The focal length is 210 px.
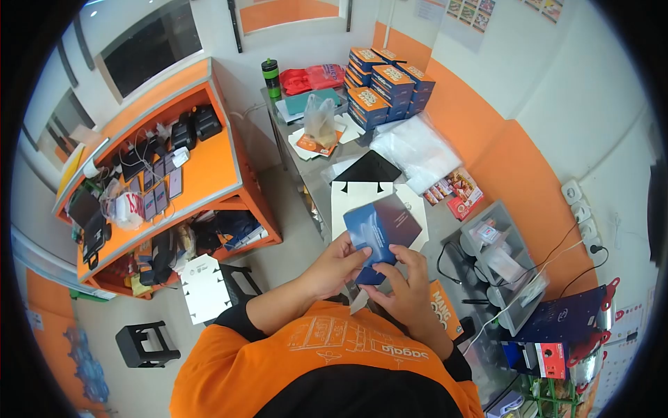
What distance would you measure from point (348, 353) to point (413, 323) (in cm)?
13.1

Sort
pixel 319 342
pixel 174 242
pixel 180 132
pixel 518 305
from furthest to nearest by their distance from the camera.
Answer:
pixel 174 242
pixel 180 132
pixel 518 305
pixel 319 342

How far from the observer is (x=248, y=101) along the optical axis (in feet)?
3.892

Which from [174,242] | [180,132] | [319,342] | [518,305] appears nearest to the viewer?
[319,342]

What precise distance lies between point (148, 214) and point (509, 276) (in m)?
1.517

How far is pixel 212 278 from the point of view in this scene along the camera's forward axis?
951 mm

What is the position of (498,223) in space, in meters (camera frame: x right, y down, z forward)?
(0.683, 0.058, 0.690)

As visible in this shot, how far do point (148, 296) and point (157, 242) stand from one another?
70.4 cm

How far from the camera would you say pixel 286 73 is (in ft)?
3.311

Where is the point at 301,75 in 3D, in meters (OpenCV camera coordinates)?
(-0.185, -0.744, 1.013)

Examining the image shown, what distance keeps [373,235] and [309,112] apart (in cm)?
60.7

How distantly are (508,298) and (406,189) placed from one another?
60.3cm

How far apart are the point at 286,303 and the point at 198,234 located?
4.459 ft

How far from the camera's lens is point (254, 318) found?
0.320 m

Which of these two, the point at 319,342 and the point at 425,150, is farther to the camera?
the point at 425,150

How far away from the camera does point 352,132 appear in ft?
3.034

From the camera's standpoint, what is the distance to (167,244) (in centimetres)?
97.3

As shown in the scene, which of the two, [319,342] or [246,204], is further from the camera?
[246,204]

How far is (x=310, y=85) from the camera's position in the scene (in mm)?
1016

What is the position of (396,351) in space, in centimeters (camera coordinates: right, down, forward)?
(9.2, 21.2, 25.7)

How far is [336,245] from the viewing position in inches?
13.80

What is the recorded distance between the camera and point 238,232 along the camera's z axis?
4.262 ft
